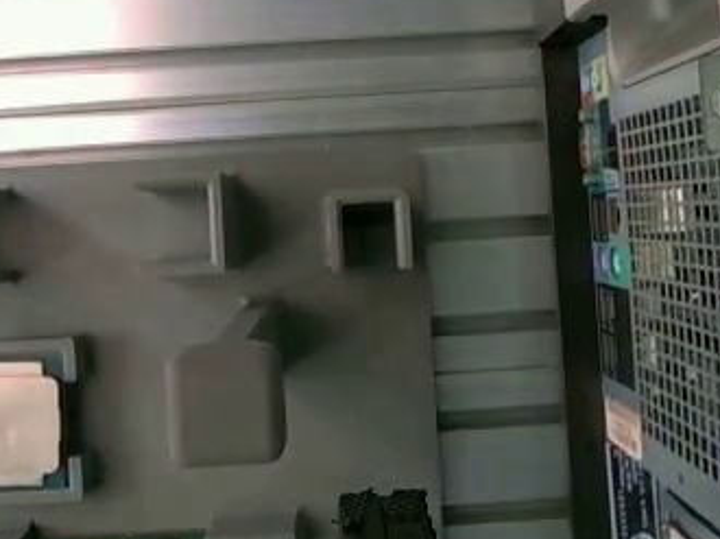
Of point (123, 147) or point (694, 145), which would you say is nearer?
point (694, 145)

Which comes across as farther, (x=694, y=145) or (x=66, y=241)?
(x=66, y=241)

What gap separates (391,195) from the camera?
0.32 meters

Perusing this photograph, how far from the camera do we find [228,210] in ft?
1.10

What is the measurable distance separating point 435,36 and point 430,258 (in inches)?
3.70

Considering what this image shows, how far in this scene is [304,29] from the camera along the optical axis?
1.178ft

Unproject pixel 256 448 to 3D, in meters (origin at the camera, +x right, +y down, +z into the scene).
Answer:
(-0.026, 0.045, 0.222)

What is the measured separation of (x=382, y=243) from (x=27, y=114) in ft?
0.53

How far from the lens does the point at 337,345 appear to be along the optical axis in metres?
0.36

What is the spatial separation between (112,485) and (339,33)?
0.21 meters

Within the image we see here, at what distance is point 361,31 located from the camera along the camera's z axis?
0.36 meters

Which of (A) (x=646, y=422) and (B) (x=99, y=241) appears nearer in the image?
(A) (x=646, y=422)

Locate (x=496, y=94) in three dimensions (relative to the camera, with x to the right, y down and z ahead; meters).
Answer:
(0.057, -0.074, 0.364)

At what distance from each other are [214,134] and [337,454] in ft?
0.47

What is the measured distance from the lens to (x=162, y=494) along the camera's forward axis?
36.3 centimetres

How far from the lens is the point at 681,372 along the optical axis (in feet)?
0.90

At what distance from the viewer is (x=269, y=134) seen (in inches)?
14.22
